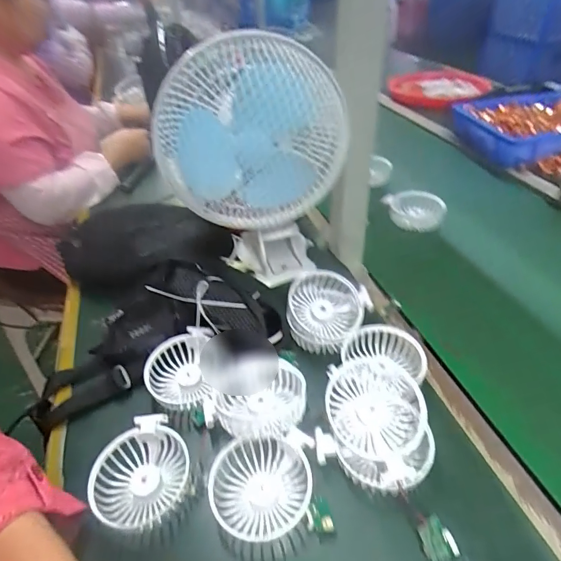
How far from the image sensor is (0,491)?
0.284m

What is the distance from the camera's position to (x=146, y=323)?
1.607 feet

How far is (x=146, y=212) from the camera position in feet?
2.063

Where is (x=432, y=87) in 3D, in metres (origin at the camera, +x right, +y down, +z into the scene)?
(0.455, -0.579, 1.186)

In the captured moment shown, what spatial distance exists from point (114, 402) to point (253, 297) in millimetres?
195

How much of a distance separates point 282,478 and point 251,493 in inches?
1.32

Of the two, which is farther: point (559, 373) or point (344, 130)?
point (559, 373)

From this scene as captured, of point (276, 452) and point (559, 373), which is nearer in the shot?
point (276, 452)

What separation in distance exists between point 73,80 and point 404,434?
5.351 feet

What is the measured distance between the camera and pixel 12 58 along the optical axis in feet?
2.509

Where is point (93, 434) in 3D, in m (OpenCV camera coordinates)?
(-0.197, 0.163, 0.419)

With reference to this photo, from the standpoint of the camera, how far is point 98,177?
2.675 ft

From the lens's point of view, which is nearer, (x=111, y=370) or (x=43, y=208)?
(x=111, y=370)

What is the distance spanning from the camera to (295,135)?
43.0 centimetres

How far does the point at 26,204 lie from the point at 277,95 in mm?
605

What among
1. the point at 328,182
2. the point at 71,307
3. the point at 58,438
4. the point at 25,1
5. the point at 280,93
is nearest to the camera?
the point at 280,93

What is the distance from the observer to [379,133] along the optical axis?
1007 mm

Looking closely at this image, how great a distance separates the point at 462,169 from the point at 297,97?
1.820 feet

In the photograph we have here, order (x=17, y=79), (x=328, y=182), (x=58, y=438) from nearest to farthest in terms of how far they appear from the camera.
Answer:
(x=58, y=438) < (x=328, y=182) < (x=17, y=79)

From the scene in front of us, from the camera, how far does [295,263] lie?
0.600 m

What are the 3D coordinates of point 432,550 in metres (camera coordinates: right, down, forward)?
(0.120, 0.214, 0.314)

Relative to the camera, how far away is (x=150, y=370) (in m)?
0.454

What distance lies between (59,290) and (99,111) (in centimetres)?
50.0
